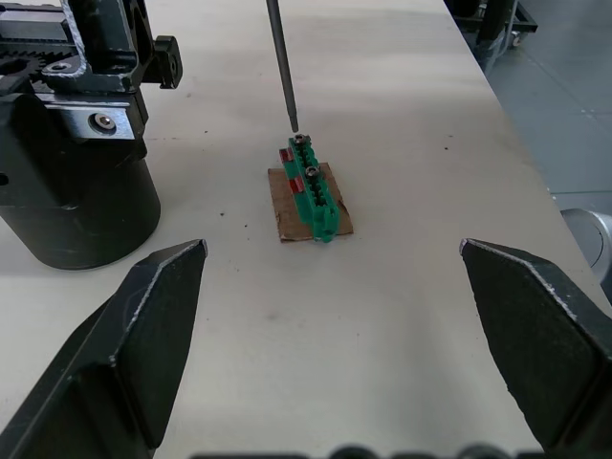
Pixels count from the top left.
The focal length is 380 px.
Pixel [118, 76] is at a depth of 8.6 cm.
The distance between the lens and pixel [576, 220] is 28.6 cm.
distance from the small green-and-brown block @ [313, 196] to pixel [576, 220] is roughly 25.3 cm
